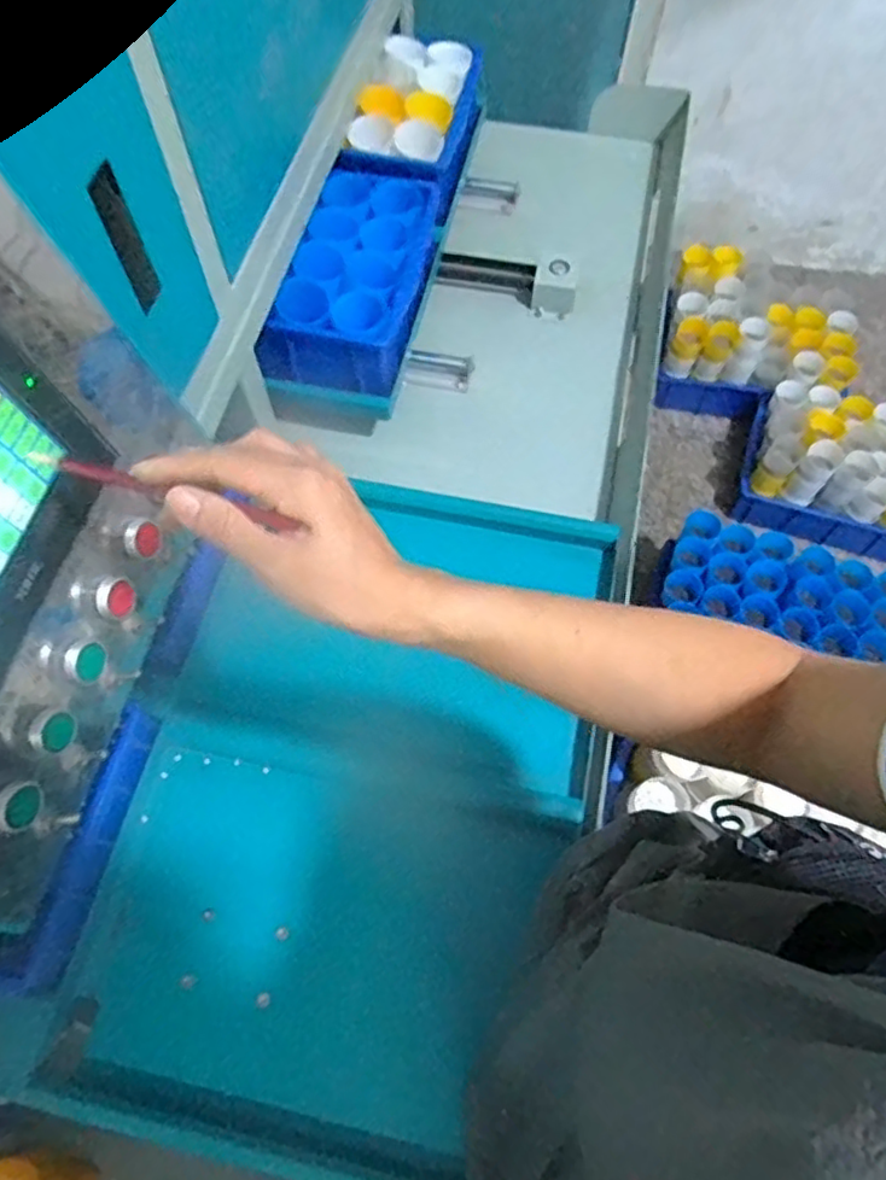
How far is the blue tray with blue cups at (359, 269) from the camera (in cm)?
86.9
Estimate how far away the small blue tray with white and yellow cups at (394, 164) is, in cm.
97.8
